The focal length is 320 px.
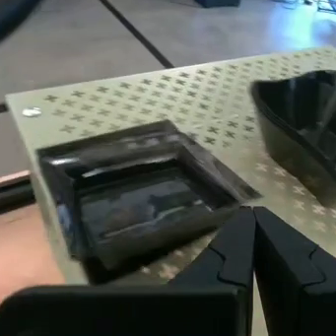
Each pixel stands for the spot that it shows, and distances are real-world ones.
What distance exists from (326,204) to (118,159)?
11.2cm

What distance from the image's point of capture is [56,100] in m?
0.208

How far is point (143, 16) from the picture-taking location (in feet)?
9.116

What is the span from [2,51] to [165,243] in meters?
2.340

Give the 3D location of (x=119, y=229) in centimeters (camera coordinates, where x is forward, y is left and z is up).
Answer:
(12.0, 1.7, -2.2)

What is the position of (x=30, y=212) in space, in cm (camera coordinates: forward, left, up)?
(31.4, 12.2, -4.0)

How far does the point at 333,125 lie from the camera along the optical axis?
7.79 inches

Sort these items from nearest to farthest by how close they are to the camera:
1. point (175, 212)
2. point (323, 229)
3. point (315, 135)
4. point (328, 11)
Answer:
point (175, 212)
point (323, 229)
point (315, 135)
point (328, 11)

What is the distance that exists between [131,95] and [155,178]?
0.315 ft

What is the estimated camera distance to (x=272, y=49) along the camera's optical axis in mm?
2602

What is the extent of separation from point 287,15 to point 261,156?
3.656 m

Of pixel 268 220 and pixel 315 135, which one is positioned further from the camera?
pixel 315 135

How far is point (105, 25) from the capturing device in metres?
2.558

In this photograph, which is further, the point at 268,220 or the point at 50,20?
the point at 50,20

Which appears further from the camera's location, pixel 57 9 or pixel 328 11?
pixel 328 11

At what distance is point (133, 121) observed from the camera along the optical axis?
0.662ft

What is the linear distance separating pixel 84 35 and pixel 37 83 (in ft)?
2.206

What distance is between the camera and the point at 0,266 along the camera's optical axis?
0.275 m

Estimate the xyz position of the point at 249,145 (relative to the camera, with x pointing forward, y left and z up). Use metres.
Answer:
(0.195, -0.051, 0.014)

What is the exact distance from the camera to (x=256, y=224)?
8.7cm

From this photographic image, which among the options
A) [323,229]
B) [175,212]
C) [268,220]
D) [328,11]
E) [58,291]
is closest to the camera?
[58,291]

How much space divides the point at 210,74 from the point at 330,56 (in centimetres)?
14.7

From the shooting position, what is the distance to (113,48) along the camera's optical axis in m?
2.312
